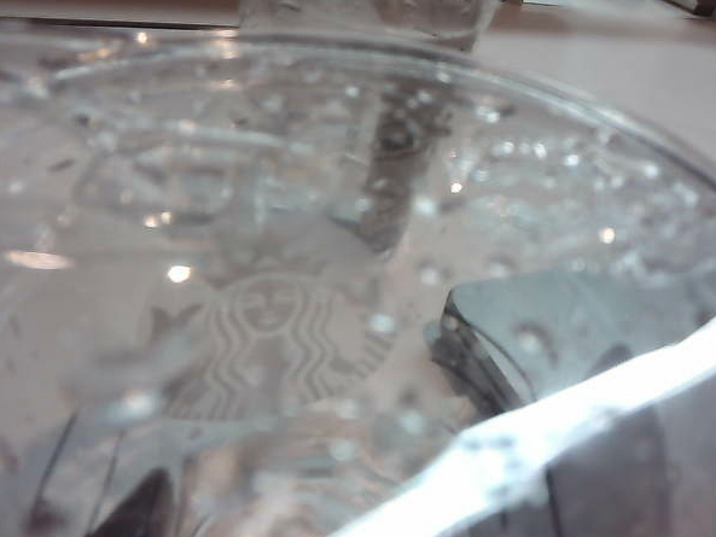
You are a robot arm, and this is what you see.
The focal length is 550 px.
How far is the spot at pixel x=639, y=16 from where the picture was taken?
76.6 centimeters
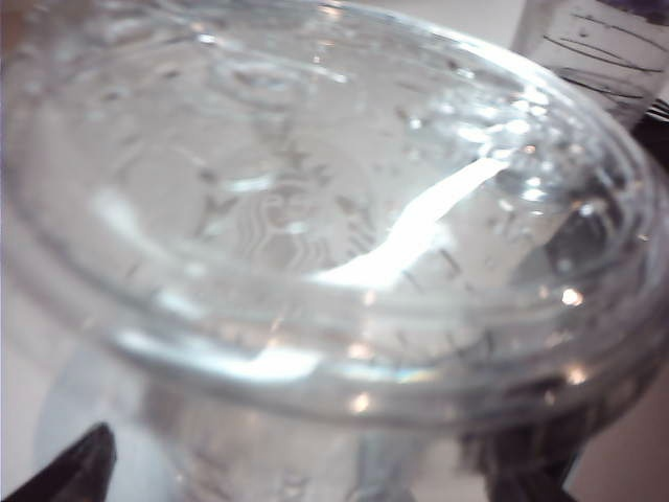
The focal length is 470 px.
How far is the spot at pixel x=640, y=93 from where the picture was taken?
22.2 centimeters
